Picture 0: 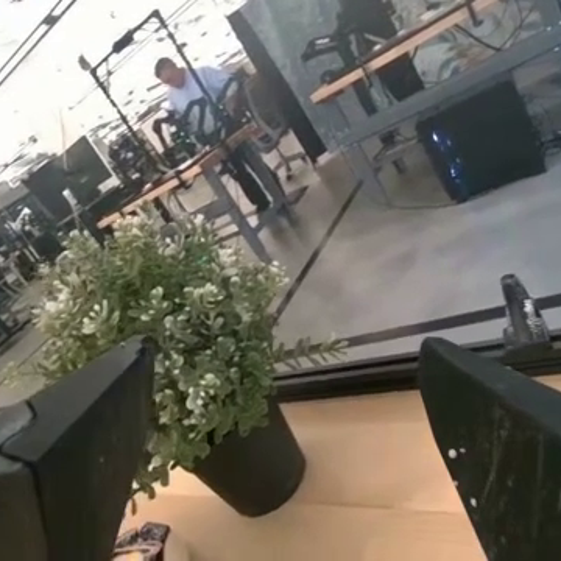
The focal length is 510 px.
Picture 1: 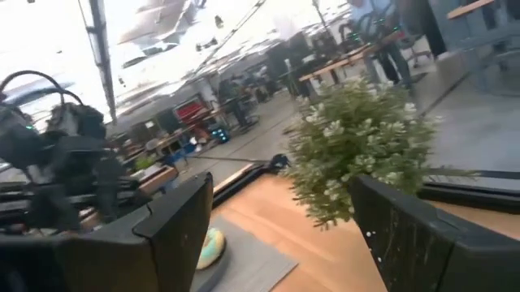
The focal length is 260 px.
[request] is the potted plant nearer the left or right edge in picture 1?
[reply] Right.
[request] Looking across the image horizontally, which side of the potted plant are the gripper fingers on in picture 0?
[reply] Right.
